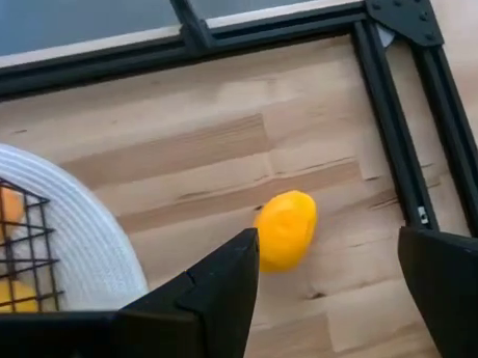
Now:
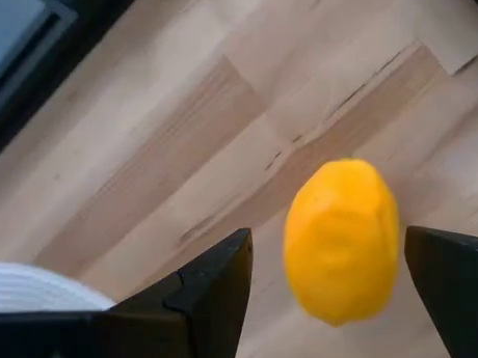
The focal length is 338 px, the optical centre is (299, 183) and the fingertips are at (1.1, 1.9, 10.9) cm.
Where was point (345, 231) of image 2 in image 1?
[292, 222]
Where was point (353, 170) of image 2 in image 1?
[306, 198]
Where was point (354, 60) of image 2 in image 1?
[324, 150]
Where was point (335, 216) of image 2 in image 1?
[290, 214]
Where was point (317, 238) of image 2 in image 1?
[278, 220]
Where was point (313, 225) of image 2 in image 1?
[278, 214]
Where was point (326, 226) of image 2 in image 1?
[285, 217]
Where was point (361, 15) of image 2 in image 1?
[337, 131]
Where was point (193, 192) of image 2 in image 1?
[204, 173]
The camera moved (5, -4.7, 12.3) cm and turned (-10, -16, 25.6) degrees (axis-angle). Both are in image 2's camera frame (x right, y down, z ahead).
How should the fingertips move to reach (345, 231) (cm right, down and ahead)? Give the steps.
Match in image 1: (292, 222)
Lens distortion: small
With the camera's turn undone = (292, 222) rotated by (10, 16, -25.6) degrees = (390, 142)
Disparity in y = 142 - 231 = -89 px
Pixels from centre = 142 - 183 = -41 px
Depth = (focal length * move down - pixels from centre * move ahead) / disparity = (338 * (-4.7) - (-41) * 12.3) / (-89) = (-1588.6 - (-504.3)) / (-89) = -1084.3 / (-89) = 12.2 cm
Right of the camera = (x - centre x) * depth / focal length = (345 - 299) * 12.2 / 338 = 1.7 cm
Down from the camera = (y - centre y) * depth / focal length = (231 - 183) * 12.2 / 338 = 1.7 cm
Offset = (right, down, depth) - fingertips = (1.7, 1.7, 12.2) - (1.1, 1.9, 10.9) = (0.6, -0.2, 1.3) cm
Between the fingers? maybe
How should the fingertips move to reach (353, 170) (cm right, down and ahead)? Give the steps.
Match in image 1: (306, 198)
Lens distortion: small
With the camera's turn undone = (306, 198) rotated by (10, 16, -25.6) degrees = (394, 113)
Disparity in y = 113 - 170 = -57 px
Pixels from centre = 113 - 183 = -70 px
Depth = (focal length * move down - pixels from centre * move ahead) / disparity = (338 * (-4.7) - (-70) * 12.3) / (-57) = (-1588.6 - (-861)) / (-57) = -727.6 / (-57) = 12.8 cm
Right of the camera = (x - centre x) * depth / focal length = (353 - 299) * 12.8 / 338 = 2.0 cm
Down from the camera = (y - centre y) * depth / focal length = (170 - 183) * 12.8 / 338 = -0.5 cm
Offset = (right, down, depth) - fingertips = (2.0, -0.5, 12.8) - (1.1, 1.9, 10.9) = (0.9, -2.4, 1.9) cm
Between the fingers? no
